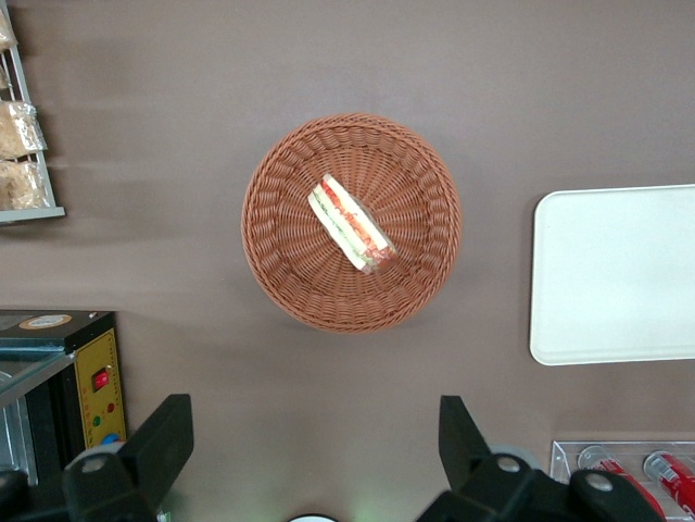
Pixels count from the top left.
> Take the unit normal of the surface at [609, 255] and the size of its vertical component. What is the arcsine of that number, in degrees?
90
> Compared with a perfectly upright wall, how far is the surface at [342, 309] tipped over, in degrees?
41
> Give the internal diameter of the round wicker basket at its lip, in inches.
11
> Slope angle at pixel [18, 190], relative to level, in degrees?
16
